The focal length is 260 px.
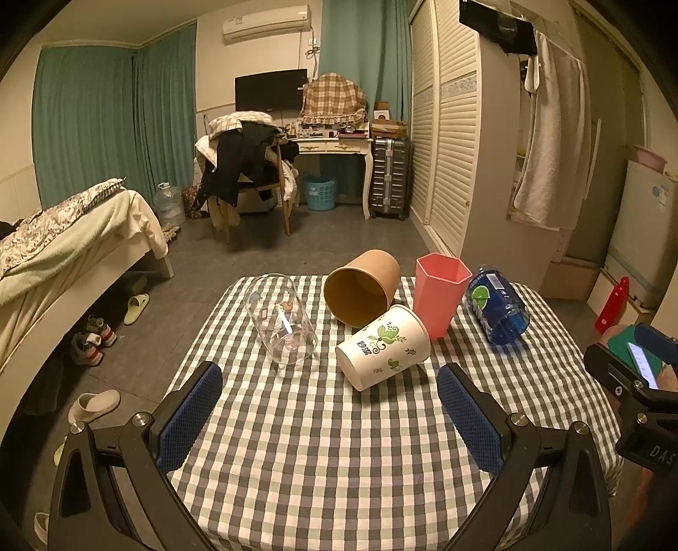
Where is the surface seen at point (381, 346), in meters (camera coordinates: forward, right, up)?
(0.235, 0.048, -0.052)

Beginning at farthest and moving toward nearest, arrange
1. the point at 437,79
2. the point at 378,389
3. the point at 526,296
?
1. the point at 437,79
2. the point at 526,296
3. the point at 378,389

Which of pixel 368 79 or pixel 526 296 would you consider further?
pixel 368 79

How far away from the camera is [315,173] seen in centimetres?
233.5

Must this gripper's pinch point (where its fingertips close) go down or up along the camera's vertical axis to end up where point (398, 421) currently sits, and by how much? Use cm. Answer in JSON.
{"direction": "down", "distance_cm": 9.1}

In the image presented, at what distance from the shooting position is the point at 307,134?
1.926 meters

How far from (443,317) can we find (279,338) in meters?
0.192

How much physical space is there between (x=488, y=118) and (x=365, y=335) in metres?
1.075

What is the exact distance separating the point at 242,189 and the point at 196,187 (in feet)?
3.814

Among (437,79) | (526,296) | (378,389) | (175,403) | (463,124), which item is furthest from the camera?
(437,79)

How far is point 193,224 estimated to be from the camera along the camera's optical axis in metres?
2.183

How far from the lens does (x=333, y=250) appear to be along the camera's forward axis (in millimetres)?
1671

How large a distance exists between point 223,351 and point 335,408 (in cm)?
15.6

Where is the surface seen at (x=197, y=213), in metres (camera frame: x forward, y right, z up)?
(2.295, -1.320, 0.761)

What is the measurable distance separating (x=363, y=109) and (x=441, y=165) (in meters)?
1.007

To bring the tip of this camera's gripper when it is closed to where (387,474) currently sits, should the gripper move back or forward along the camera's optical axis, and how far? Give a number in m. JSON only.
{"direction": "forward", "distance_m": 0.047}

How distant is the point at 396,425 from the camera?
218mm

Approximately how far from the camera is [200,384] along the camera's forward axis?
8.4cm

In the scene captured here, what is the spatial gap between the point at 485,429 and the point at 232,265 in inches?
62.31

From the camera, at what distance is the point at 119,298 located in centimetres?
122.3

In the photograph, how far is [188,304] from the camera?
1.185m

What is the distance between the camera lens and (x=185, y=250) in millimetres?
1724

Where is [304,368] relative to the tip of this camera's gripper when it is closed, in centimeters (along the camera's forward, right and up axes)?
(15.1, -2.8, -5.3)

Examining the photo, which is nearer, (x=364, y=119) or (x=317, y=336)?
(x=317, y=336)

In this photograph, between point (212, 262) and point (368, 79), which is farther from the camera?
point (368, 79)

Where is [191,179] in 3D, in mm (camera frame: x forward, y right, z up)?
(2554, -1624, 1302)

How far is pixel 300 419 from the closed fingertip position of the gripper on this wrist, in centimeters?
13.4
